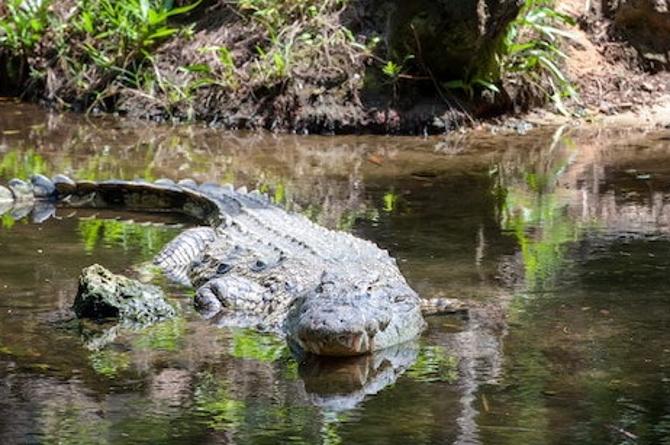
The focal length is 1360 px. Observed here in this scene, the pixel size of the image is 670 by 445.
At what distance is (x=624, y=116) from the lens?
11981 mm

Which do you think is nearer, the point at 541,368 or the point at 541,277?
the point at 541,368

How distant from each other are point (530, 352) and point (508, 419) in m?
0.86

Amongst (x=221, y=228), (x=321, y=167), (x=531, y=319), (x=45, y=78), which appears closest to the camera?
(x=531, y=319)

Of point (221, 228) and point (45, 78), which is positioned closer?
point (221, 228)

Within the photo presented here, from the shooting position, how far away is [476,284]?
664 cm

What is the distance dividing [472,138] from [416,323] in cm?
553

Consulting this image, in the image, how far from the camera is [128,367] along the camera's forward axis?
5.36 metres

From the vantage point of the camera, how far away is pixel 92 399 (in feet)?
16.2

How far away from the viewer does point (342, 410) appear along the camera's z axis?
4847 mm

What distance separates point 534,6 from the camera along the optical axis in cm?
1243

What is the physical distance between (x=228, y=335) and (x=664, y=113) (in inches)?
276

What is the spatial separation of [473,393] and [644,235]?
3.06 metres

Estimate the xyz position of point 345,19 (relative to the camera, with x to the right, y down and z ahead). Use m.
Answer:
(0.10, -1.85, 12.41)

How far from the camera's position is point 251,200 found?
8201 millimetres

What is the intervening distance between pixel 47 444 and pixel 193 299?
2206 millimetres

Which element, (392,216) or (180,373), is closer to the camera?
(180,373)

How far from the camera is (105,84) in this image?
512 inches

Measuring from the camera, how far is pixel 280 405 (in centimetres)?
492

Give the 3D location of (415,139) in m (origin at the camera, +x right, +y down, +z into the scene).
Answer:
(0.67, -0.69, 11.28)

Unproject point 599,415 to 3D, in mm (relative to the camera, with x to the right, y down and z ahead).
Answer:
(916, 668, 4686)

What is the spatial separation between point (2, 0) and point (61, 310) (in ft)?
29.3

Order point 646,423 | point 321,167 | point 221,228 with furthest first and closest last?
point 321,167 → point 221,228 → point 646,423
